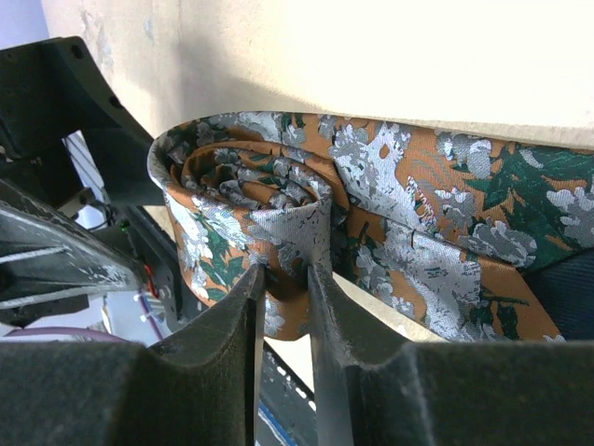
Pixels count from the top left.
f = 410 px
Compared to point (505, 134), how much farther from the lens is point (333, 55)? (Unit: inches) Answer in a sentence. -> From the camera, point (333, 55) is more distant than point (505, 134) by 1.6 inches.
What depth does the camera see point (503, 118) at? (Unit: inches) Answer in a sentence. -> Point (503, 118) lies at roughly 4.5 inches from the camera.
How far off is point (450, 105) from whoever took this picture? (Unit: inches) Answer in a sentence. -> Seen from the camera, point (450, 105) lies at a depth of 4.9 inches.
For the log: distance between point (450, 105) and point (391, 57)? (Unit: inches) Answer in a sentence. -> The 3D distance between point (450, 105) and point (391, 57) comes to 1.1 inches.
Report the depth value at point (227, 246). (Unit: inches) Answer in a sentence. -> In camera coordinates, point (227, 246) has a depth of 5.8 inches.
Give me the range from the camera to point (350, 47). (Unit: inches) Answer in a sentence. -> The estimated depth of point (350, 47) from the camera is 5.8 inches.
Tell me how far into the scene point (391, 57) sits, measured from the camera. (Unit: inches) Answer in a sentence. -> Point (391, 57) lies at roughly 5.3 inches from the camera.
